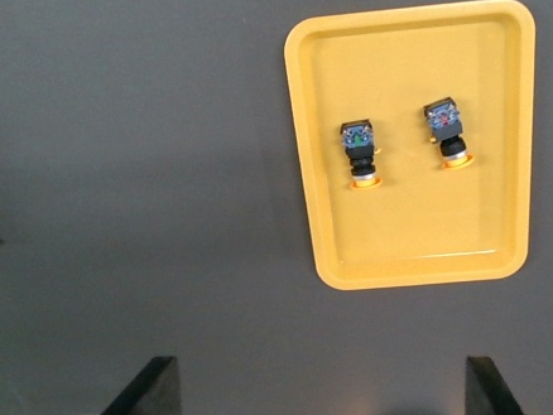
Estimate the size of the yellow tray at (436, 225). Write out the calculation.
Physical span ≈ 33.0 cm
Edges: (406, 9), (432, 282)
Span in pixels = √((432 - 406)² + (282 - 9)²) = 274 px
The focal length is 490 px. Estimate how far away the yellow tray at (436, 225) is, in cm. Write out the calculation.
Distance from the camera = focal length × physical span / span in pixels = 490 × 33.0 / 274 = 59.0 cm
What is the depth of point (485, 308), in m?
0.670
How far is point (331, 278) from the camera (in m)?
0.631
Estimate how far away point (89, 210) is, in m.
0.637
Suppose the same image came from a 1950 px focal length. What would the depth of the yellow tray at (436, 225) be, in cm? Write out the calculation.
Distance from the camera = focal length × physical span / span in pixels = 1950 × 33.0 / 274 = 234.9 cm
